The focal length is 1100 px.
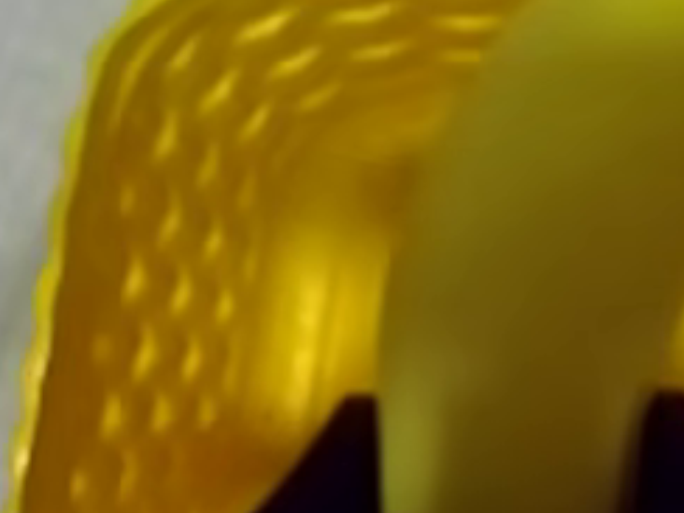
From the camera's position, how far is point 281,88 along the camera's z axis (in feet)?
0.768

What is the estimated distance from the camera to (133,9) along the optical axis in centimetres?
18.7

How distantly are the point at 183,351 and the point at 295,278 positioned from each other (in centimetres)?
4.6

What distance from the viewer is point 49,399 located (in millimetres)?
188

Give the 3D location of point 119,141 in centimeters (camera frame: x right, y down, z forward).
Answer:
(-4.1, -2.1, 19.7)

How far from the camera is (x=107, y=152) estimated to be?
0.638 ft

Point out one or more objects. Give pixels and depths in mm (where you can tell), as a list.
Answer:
- banana (629,220)
- yellow basket (127,295): 212 mm

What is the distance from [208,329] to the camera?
24.8 cm

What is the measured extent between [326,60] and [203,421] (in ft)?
0.285

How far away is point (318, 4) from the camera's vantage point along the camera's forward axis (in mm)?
209

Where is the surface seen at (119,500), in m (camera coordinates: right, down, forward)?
(-0.047, 0.050, 0.220)

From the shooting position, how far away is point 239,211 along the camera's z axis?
0.251 m

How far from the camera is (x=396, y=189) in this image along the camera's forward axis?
0.280 metres
